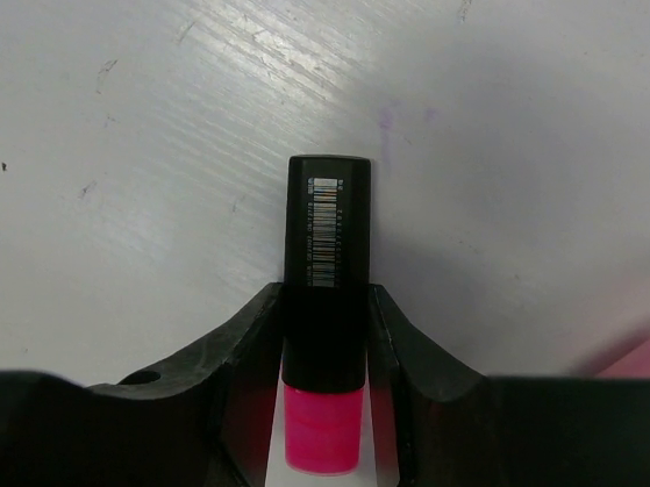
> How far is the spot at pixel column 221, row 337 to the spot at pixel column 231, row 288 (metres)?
0.056 m.
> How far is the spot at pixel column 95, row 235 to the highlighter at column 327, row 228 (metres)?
0.080 m.
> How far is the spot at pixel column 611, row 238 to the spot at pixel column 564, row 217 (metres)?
0.016 m.
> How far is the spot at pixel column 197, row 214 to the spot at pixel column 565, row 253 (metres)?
0.116 m.
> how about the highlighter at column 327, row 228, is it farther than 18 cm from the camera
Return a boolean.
False
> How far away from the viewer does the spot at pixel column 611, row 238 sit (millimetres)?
134 mm.
